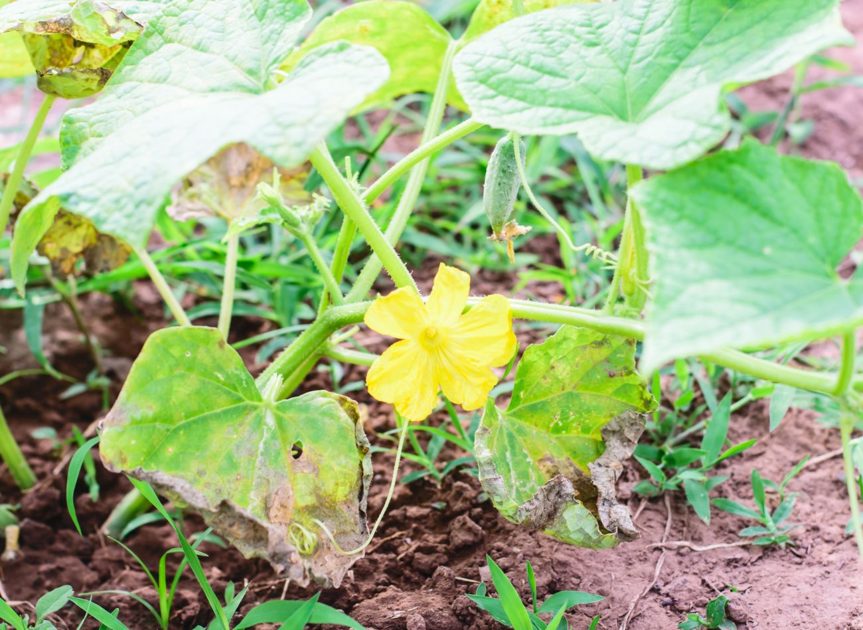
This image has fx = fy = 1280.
- Along the viewing direction, how far away is the point at (283, 305)? (in millimetres) A rough figure will do. Return JSON.
- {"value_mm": 520}
- i need the depth for the green stem located at (411, 180)
(in millimetres) A rough figure will do. Return JSON.
- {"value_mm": 442}
- What depth does the camera see the young cucumber fruit located at (501, 184) at? (in millimetres) A rough figure will do. Return JSON.
- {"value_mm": 399}
- the depth at the green leaf located at (242, 451)? (in millimetres) A rough figure will do. Return JSON.
- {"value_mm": 373}
